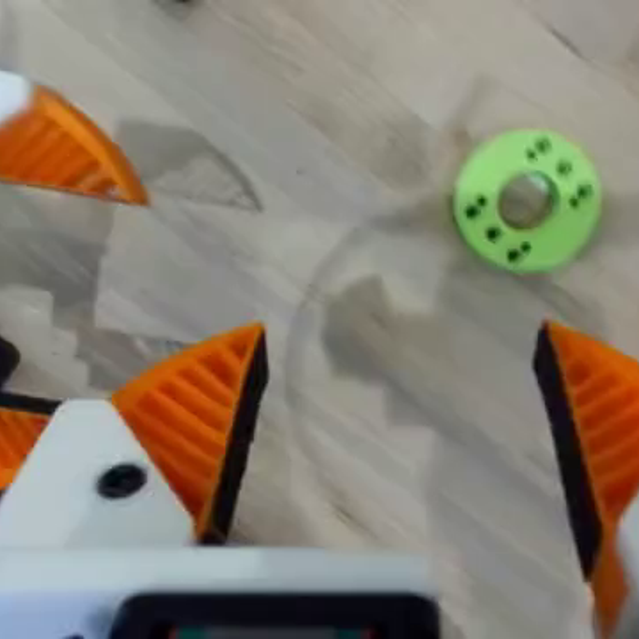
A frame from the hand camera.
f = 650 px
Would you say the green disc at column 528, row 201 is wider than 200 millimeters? no
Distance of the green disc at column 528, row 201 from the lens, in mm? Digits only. 414
